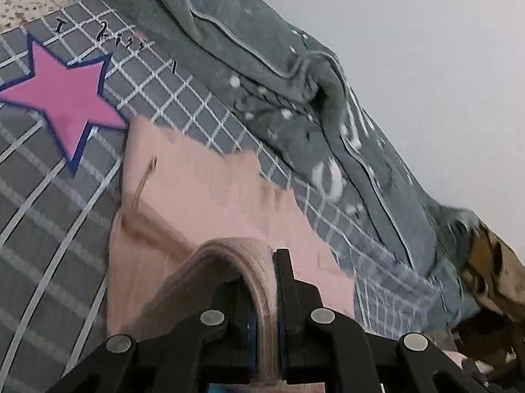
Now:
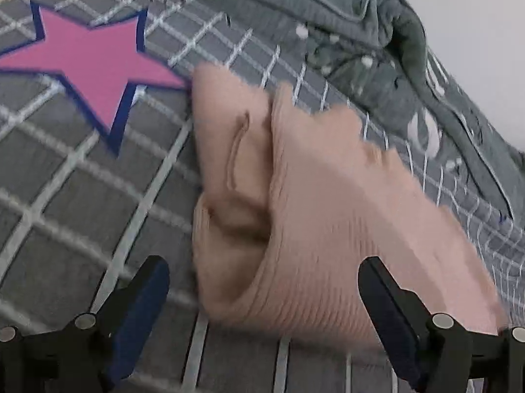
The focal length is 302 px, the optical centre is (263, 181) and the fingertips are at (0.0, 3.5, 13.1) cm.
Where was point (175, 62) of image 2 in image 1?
[122, 106]
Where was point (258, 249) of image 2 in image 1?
[156, 254]
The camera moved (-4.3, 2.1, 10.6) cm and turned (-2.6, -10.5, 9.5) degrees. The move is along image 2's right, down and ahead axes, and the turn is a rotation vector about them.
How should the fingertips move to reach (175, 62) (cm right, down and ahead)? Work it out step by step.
Same point in image 1: (122, 106)
Lens distortion: large, but it has little effect on this depth
With the camera's turn undone = (122, 106) rotated by (2.6, 10.5, -9.5) degrees = (173, 116)
Disparity in y = 116 - 62 = 54 px
Pixels from centre = 116 - 181 = -65 px
Depth = (focal length × move down - pixels from centre × move ahead) / disparity = (302 × 2.1 - (-65) × 10.6) / 54 = (634.2 - (-689)) / 54 = 1323.2 / 54 = 24.5 cm
Right of the camera ≈ -7.8 cm
Down from the camera ≈ -10.6 cm
Offset = (right, down, depth) - fingertips = (-7.8, -10.6, 24.5) - (0.0, 3.5, 13.1) = (-7.8, -14.1, 11.4) cm
Between the fingers? no
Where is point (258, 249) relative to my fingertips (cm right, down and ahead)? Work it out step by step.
Same point in image 1: (156, 254)
Lens distortion: too large to triangulate
Depth ≈ 14.3 cm
Right of the camera = (x - centre x) × depth / focal length = (258 - 263) × 14.3 / 302 = -0.2 cm
Down from the camera = (y - centre y) × depth / focal length = (249 - 181) × 14.3 / 302 = 3.2 cm
Offset = (right, down, depth) - fingertips = (-0.2, 3.2, 14.3) - (0.0, 3.5, 13.1) = (-0.2, -0.3, 1.2) cm
Between the fingers? maybe
